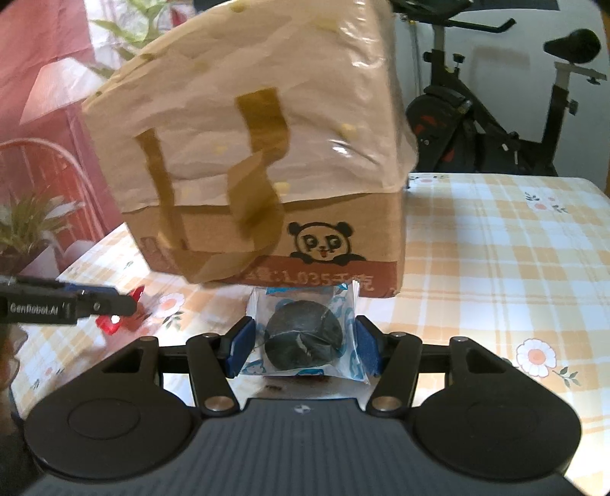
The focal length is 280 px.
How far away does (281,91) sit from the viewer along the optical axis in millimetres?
139

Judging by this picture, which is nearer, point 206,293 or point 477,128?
point 206,293

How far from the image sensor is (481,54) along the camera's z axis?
35.08 inches

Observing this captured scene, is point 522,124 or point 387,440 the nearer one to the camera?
point 387,440

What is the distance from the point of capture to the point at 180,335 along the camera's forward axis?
0.716 feet

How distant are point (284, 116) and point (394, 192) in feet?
0.25

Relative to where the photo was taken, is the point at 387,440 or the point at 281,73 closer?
the point at 387,440

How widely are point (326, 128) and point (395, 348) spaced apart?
0.12 meters

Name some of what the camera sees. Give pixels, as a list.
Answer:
- clear-wrapped dark snack (303, 336)

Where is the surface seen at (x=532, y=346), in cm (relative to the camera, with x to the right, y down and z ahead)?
(14.6, 6.0, 12.9)

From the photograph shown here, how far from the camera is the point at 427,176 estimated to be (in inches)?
15.10

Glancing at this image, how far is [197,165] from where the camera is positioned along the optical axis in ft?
0.62

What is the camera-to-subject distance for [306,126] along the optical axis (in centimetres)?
14.8

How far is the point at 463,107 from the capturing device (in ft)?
3.01

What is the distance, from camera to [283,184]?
0.17 metres

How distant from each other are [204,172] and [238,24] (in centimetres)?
10.6

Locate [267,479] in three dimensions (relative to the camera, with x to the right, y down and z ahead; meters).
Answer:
(-0.006, 0.037, 0.036)

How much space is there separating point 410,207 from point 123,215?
33.1 centimetres
